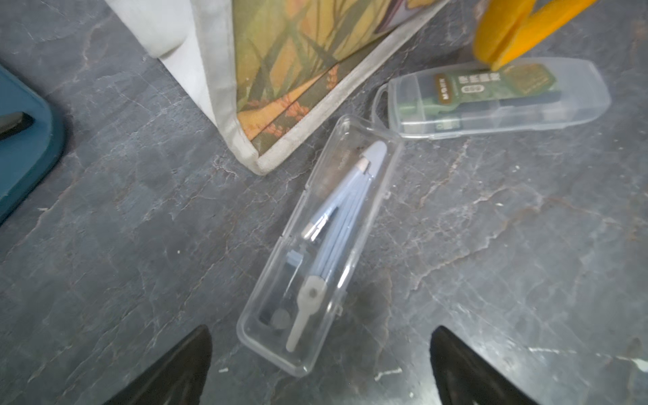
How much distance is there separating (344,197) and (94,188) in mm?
176

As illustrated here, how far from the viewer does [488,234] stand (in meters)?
0.138

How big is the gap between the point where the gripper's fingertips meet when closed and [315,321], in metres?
0.038

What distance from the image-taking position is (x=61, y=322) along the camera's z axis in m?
0.139

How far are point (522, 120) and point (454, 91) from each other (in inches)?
1.78

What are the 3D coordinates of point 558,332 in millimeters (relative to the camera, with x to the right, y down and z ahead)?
(129, 65, 124)

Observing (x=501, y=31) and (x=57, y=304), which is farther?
(x=57, y=304)

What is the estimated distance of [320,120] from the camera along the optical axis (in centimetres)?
15.9

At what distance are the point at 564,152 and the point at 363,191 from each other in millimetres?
136

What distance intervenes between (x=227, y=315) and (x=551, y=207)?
20.7cm

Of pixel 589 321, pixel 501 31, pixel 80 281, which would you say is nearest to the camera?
pixel 501 31

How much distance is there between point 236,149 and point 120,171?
0.298 feet

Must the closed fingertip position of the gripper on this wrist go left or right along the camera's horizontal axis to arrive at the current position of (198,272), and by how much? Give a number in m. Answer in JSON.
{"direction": "left", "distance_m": 0.078}

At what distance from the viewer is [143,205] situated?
15.5 cm

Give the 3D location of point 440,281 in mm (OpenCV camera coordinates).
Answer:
(70, 42, 133)

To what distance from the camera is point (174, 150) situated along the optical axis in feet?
0.538

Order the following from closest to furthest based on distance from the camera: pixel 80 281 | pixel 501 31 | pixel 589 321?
pixel 501 31 → pixel 589 321 → pixel 80 281

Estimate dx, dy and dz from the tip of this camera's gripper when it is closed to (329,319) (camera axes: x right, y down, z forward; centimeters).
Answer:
(0.4, 1.1, 3.6)

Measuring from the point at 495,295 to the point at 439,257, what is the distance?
0.115 ft

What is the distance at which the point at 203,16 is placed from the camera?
82 millimetres

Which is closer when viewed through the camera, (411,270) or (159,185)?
(411,270)

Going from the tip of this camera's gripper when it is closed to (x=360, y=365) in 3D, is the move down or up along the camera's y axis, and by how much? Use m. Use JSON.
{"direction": "down", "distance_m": 0.032}

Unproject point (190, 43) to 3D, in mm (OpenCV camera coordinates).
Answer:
(-95, -110, 164)

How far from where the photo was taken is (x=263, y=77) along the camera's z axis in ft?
0.387

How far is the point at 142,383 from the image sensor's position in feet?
0.210

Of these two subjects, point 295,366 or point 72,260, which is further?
point 72,260

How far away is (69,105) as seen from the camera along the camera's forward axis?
0.179 meters
